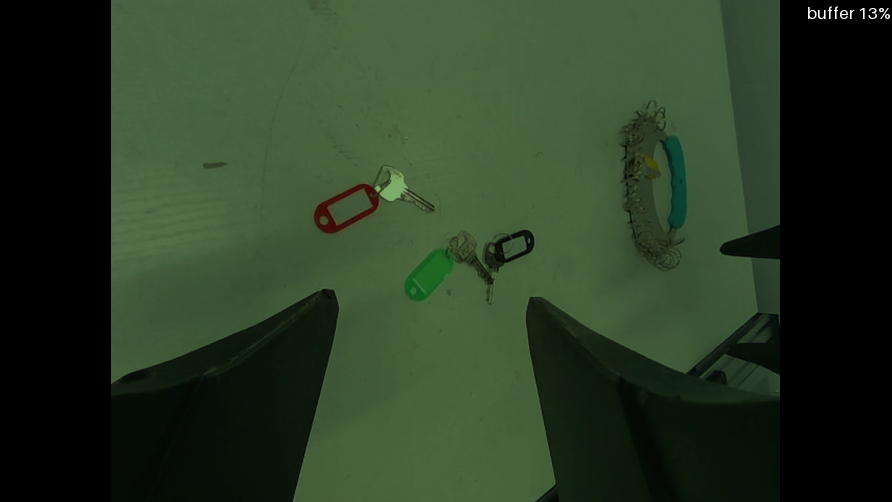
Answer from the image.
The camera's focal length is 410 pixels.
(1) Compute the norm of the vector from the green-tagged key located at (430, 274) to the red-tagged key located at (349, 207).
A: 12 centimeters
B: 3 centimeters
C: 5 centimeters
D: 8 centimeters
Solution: D: 8 centimeters
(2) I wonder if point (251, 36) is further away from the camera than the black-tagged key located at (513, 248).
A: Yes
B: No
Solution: B: No
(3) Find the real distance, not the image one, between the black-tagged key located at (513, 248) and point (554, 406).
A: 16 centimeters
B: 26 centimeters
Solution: B: 26 centimeters
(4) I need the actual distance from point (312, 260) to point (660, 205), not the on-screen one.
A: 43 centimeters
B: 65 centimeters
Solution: A: 43 centimeters
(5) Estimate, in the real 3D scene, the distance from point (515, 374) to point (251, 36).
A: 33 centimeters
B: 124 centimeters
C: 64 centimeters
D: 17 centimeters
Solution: A: 33 centimeters
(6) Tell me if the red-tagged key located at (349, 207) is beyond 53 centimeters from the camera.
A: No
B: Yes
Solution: A: No
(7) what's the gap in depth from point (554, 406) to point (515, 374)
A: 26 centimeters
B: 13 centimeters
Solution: A: 26 centimeters
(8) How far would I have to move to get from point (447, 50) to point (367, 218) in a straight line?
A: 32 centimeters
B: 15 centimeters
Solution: B: 15 centimeters
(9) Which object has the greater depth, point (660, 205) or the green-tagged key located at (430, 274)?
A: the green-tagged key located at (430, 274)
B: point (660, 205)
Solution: B: point (660, 205)
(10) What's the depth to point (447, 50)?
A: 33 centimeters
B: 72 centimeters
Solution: A: 33 centimeters
